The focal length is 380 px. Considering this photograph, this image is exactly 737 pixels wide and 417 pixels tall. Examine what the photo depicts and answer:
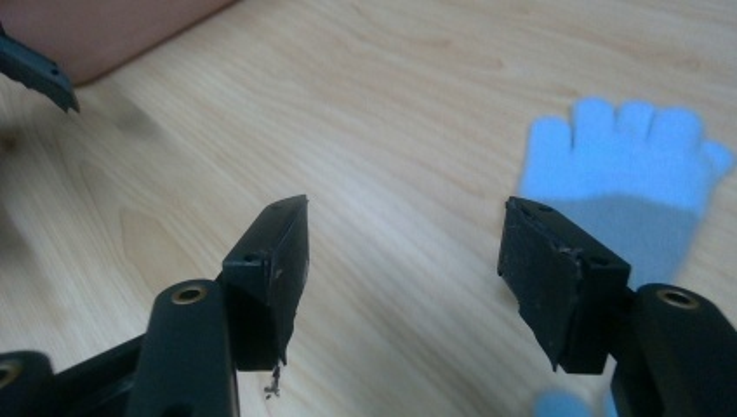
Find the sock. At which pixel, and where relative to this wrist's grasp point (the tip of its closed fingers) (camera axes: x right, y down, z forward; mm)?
(623, 174), offset (108, -24, 59)

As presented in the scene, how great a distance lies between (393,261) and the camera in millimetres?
171

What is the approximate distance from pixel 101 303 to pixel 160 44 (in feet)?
0.721

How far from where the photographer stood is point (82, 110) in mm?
264

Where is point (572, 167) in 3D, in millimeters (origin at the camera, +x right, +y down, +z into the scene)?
(98, -20, 179)

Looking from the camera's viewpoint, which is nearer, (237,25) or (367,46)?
(367,46)

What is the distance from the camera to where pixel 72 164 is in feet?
0.766

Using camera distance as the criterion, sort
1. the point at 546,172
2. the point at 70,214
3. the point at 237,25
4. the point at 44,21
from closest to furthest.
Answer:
the point at 546,172, the point at 70,214, the point at 44,21, the point at 237,25

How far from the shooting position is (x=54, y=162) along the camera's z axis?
236mm

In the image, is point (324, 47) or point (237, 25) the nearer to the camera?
point (324, 47)

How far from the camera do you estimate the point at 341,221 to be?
0.187 m

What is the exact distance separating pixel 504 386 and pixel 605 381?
35 mm

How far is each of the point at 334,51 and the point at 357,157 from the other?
4.09 inches

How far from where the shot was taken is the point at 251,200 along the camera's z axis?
20.1cm

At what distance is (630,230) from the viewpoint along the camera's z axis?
15.2cm

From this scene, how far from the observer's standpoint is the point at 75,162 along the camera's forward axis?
0.234 metres

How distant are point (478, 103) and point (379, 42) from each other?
92 millimetres

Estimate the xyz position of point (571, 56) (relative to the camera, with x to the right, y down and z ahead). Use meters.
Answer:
(0.129, -0.097, 0.236)
